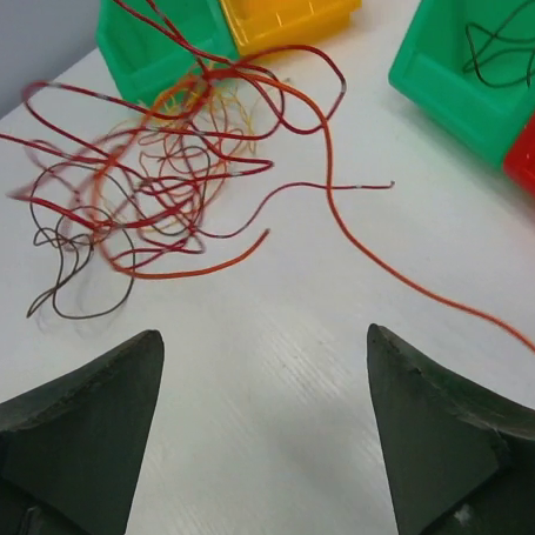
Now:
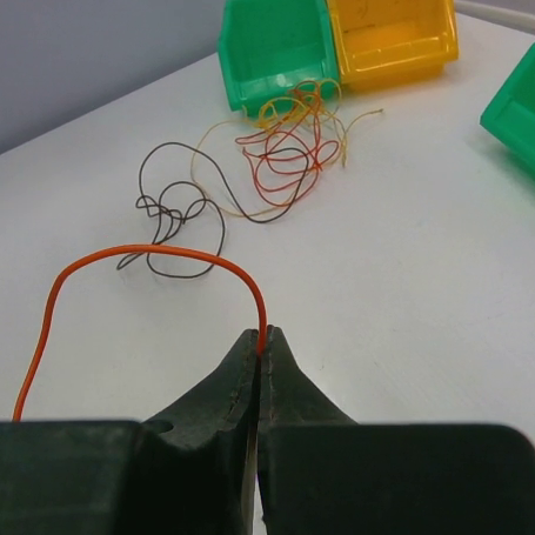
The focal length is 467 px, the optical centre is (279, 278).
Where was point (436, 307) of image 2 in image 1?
[362, 309]
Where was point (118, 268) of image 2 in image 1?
[28, 316]
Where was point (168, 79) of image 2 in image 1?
[63, 77]
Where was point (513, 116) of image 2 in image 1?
[420, 72]
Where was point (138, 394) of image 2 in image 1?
hidden
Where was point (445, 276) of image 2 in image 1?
[368, 271]
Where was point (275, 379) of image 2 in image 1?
on the gripper
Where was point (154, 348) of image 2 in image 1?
hidden
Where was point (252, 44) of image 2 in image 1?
[143, 23]
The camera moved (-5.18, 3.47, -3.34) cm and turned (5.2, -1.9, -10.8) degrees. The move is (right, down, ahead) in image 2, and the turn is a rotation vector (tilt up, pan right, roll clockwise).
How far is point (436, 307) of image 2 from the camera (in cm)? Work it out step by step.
Match in image 1: (362, 309)
Lens distortion: small
Without the rotation = (362, 309) rotated by (-5.2, 1.9, 10.8) degrees = (368, 369)
Disparity in x = 368 - 436 = -68 px
Pixels from centre = 368 - 279 = 89 px
Depth = (focal length × move right - pixels from centre × move ahead) / disparity = (467 × (-5.18) - 89 × (-3.34)) / (-68) = (-2419.06 - (-297.26)) / (-68) = -2121.8 / (-68) = 31.2 cm
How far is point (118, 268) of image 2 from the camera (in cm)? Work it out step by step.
Match in image 1: (28, 316)
Lens distortion: small
Without the rotation = (28, 316) rotated by (-5.2, 1.9, 10.8) degrees = (39, 312)
Disparity in x = 39 - 118 = -79 px
Pixels from centre = 39 - 279 = -240 px
Depth = (focal length × move right - pixels from centre × move ahead) / disparity = (467 × (-5.18) - (-240) × (-3.34)) / (-79) = (-2419.06 - 801.6) / (-79) = -3220.66 / (-79) = 40.8 cm
